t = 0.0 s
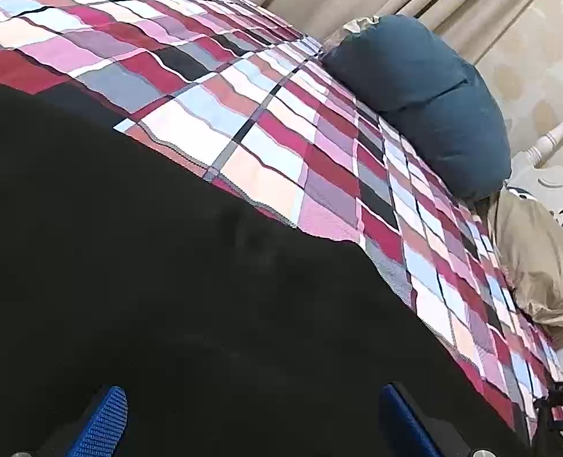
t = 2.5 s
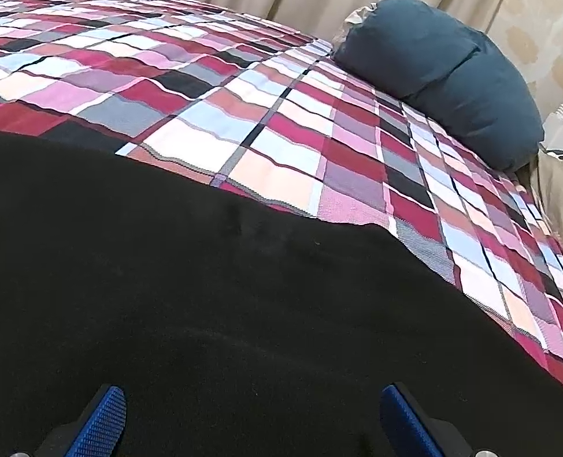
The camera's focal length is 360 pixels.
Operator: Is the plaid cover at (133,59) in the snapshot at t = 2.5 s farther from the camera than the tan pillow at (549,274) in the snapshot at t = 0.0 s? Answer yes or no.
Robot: no
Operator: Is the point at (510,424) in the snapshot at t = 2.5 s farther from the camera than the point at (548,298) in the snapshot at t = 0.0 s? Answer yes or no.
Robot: no
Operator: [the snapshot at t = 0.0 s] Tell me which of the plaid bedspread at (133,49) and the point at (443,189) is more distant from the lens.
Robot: the point at (443,189)
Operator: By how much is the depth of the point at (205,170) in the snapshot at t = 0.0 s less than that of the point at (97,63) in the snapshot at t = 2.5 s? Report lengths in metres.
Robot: 0.104 m
